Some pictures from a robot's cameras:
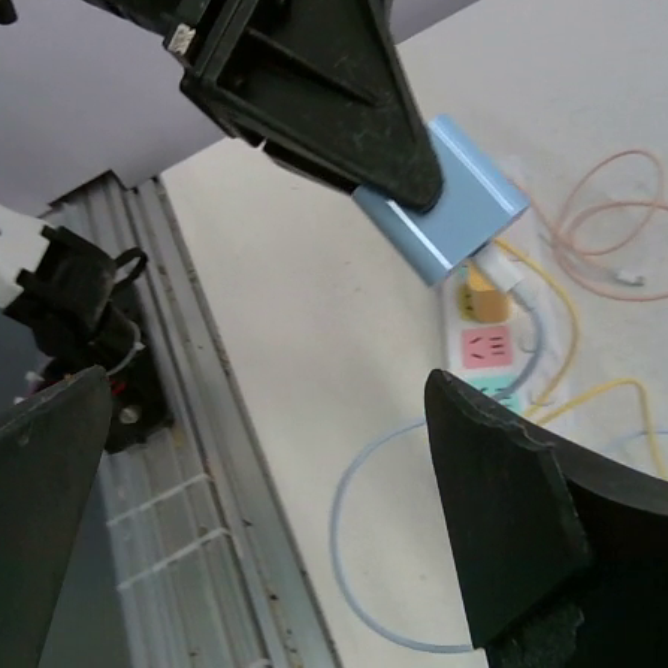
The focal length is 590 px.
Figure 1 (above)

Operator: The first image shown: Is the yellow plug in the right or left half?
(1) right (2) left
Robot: 1
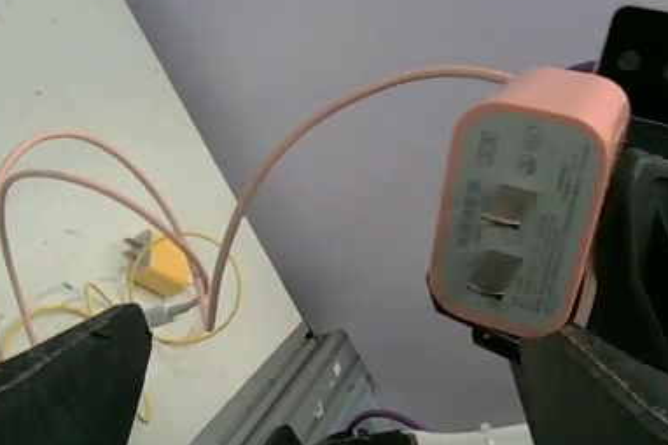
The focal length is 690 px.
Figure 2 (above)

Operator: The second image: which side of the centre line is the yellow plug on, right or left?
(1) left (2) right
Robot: 1
